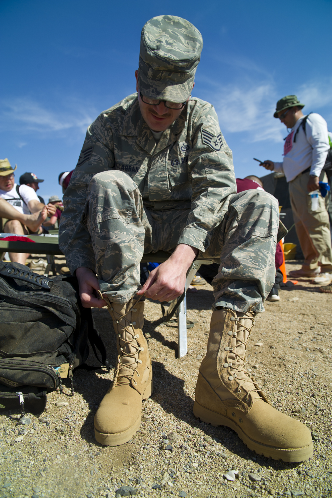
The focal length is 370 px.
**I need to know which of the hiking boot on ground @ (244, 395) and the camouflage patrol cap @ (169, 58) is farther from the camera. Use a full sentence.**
From the camera's viewpoint, the farther of the hiking boot on ground @ (244, 395) and the camouflage patrol cap @ (169, 58) is the camouflage patrol cap.

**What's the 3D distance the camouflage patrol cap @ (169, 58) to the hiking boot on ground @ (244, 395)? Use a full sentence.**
The 3D distance between the camouflage patrol cap @ (169, 58) and the hiking boot on ground @ (244, 395) comes to 82.7 centimeters.

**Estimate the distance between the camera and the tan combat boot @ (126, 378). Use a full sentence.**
Along the camera's viewing axis, the tan combat boot @ (126, 378) is 83.9 centimeters out.

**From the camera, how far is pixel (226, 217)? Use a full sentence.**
From the lens, pixel (226, 217) is about 96.7 centimeters away.

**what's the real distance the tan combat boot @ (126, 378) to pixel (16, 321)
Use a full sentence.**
A straight line from the tan combat boot @ (126, 378) to pixel (16, 321) would be 27.7 centimeters long.

